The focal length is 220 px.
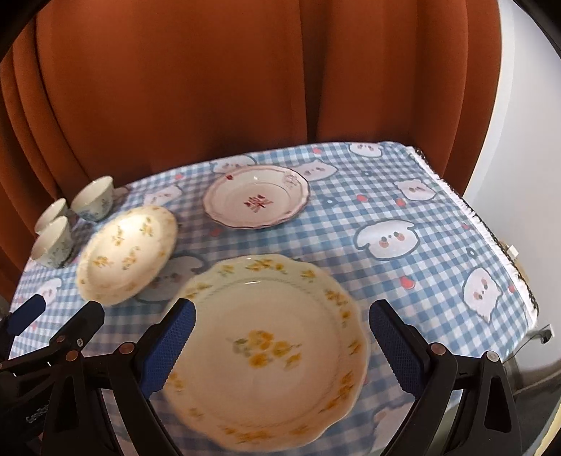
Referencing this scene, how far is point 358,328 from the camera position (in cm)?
19.1

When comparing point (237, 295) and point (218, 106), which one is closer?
point (237, 295)

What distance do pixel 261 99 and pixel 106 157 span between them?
412mm

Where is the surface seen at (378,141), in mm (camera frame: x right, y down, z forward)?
(281, -254, 565)

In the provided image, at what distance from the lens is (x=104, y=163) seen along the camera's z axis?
42.7cm

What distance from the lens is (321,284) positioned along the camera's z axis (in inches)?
9.21

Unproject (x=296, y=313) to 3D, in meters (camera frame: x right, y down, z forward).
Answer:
(0.018, 0.093, 0.230)

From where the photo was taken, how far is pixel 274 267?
10.02 inches

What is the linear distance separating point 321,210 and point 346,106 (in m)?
0.311

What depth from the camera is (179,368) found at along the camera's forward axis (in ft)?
0.577

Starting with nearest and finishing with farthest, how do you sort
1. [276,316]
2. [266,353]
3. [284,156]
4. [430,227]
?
[266,353]
[276,316]
[430,227]
[284,156]

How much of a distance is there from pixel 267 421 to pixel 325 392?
0.202 ft

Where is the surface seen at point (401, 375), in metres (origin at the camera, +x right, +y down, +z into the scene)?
(0.050, 0.059, 0.066)

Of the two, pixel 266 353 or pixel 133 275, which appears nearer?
pixel 266 353

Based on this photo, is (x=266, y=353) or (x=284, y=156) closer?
(x=266, y=353)

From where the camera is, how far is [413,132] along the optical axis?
0.520 metres

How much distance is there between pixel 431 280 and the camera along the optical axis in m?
0.256

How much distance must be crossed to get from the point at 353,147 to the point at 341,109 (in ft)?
0.334

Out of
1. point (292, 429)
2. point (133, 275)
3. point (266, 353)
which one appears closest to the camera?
point (292, 429)

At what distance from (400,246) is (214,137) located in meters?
0.449

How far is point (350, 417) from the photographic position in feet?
0.494

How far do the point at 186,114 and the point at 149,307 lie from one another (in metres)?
0.399

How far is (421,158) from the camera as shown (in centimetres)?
48.4
